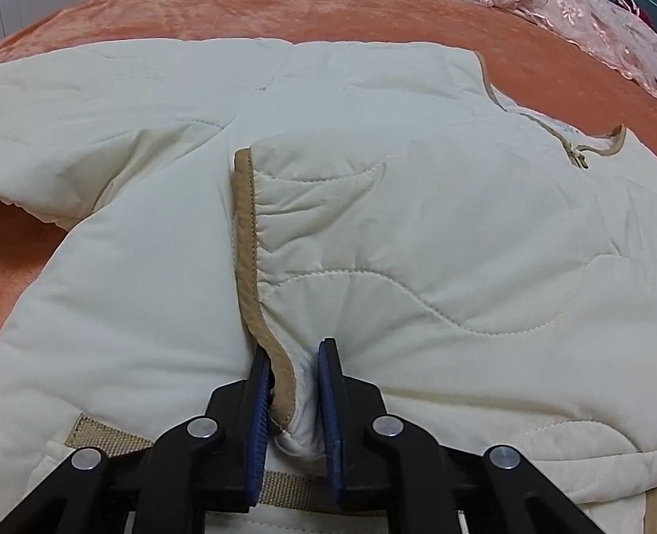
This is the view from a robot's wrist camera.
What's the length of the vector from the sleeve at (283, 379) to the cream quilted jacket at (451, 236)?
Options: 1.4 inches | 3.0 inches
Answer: 3.0 inches
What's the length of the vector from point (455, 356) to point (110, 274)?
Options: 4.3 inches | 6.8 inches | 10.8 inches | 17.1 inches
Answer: 4.3 inches
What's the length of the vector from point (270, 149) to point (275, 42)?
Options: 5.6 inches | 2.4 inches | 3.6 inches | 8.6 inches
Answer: 5.6 inches
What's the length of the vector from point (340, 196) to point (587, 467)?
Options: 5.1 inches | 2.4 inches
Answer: 5.1 inches
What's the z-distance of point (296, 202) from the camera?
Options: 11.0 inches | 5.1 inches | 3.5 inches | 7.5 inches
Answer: 5.1 inches
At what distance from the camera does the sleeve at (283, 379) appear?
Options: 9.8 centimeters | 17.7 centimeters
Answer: 9.8 centimeters
